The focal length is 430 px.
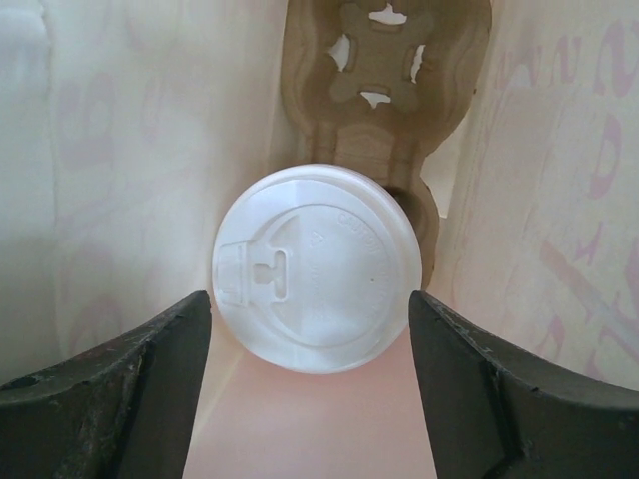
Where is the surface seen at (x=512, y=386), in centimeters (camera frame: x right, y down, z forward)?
(3.4, 2.6, 7.4)

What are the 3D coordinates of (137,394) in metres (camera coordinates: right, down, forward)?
(-0.037, 0.032, 0.087)

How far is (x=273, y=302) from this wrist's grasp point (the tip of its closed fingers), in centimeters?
2.1

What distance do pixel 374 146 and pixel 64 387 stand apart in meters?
0.177

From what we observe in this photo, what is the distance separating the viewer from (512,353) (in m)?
0.093

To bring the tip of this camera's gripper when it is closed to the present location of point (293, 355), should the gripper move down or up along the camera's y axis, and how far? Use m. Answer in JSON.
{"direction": "down", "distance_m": 0.023}

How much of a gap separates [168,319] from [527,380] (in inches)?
3.39

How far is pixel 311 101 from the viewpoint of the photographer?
217 millimetres

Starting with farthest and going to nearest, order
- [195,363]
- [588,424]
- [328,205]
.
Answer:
[328,205], [195,363], [588,424]

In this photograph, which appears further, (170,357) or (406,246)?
(406,246)

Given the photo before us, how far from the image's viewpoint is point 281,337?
165mm

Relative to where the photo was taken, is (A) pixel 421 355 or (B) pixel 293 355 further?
(B) pixel 293 355

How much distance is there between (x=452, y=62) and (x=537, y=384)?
0.581 ft

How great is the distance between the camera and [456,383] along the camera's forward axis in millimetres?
100

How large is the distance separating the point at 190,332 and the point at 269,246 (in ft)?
0.159

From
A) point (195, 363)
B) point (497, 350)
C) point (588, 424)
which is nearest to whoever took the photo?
point (588, 424)

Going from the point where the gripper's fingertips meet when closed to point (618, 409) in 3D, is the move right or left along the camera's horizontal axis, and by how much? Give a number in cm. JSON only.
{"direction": "right", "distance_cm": 3.7}

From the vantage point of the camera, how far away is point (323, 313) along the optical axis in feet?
0.536

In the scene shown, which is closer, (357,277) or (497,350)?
(497,350)

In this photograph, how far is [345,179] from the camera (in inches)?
6.08

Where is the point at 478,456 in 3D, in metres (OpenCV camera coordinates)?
(0.032, 0.044, 0.087)

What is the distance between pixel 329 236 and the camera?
157mm

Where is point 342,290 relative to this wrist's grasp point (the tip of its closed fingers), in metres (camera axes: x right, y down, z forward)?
(0.012, -0.002, 0.012)

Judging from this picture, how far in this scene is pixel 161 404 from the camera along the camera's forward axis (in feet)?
0.330

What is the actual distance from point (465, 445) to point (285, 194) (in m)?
0.099

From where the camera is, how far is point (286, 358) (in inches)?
6.52

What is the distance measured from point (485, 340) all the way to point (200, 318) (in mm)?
83
